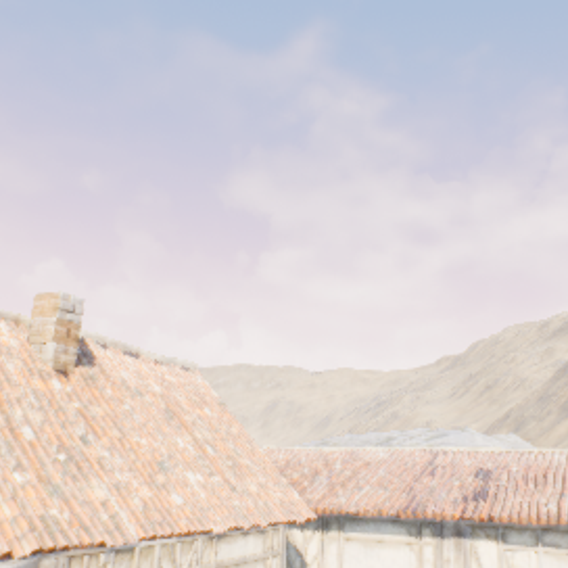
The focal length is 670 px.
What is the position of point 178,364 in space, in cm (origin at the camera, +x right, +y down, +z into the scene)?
(-216, 174, 1429)

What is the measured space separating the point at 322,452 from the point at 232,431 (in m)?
5.91

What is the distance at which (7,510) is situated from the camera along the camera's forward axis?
7.08 meters

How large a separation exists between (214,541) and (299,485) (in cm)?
649

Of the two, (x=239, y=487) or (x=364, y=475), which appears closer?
(x=239, y=487)

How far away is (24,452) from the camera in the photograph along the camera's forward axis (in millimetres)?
8083

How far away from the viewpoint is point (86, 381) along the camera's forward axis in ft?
35.2

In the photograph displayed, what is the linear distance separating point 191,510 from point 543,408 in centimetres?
6678

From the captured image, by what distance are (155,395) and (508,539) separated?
7682 mm

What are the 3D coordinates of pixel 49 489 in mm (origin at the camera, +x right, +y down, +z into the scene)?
(-2634, 2361, 7787)

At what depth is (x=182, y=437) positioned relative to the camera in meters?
11.5

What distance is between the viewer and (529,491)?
1365cm

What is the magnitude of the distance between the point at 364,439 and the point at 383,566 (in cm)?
1776

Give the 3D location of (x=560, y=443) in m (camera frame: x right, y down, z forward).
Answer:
(24.12, 13.98, 55.93)

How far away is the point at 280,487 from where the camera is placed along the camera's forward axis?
12776 mm

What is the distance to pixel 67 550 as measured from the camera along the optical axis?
24.0ft

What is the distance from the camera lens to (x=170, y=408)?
12.2 m

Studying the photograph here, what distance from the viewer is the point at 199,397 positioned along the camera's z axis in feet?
44.4

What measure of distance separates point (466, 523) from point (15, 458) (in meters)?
9.52
